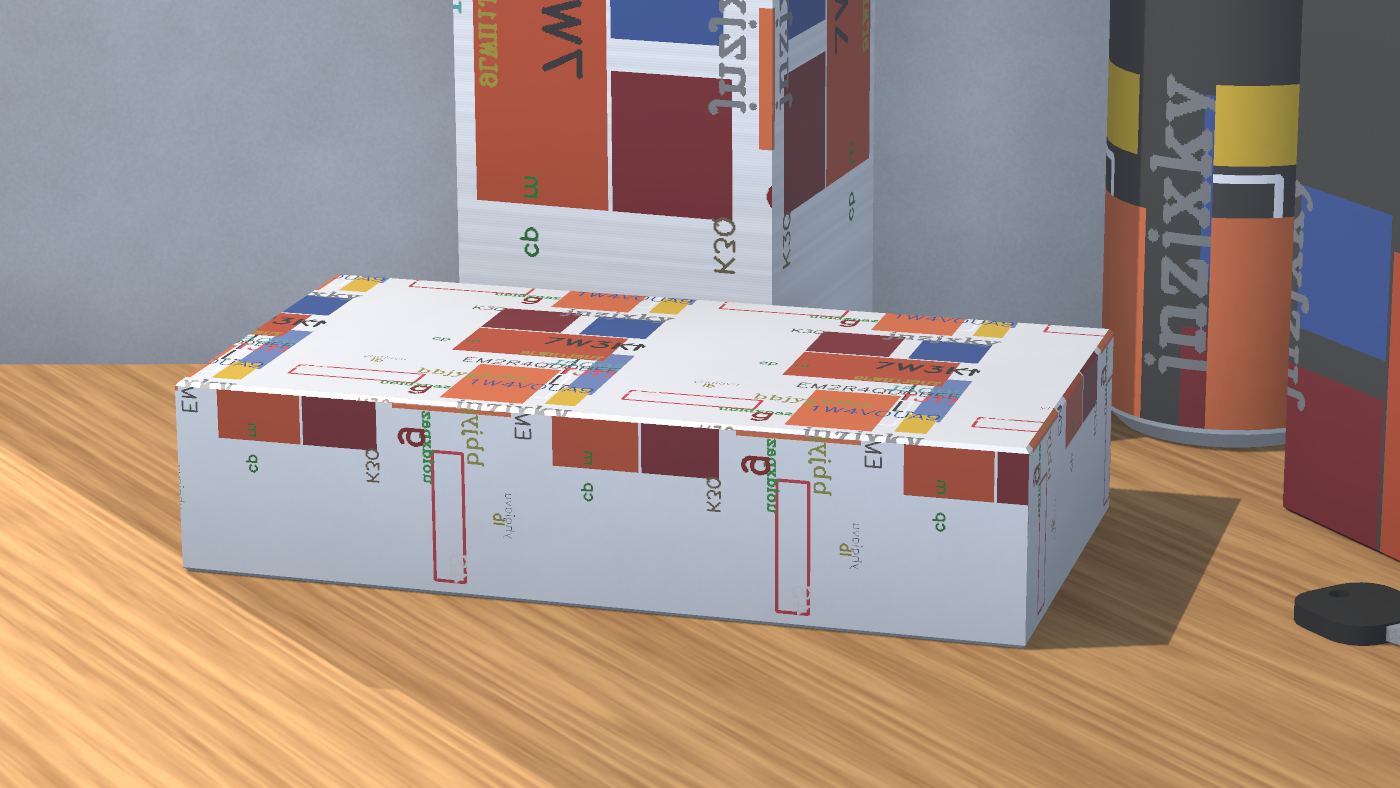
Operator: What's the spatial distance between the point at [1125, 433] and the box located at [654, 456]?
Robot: About 15.2 centimetres
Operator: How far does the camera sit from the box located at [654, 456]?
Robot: About 70.2 centimetres
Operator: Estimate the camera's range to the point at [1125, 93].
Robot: About 79.8 centimetres
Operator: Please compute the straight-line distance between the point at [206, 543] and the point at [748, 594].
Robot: About 10.6 centimetres
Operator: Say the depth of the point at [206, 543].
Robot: About 73.2 centimetres
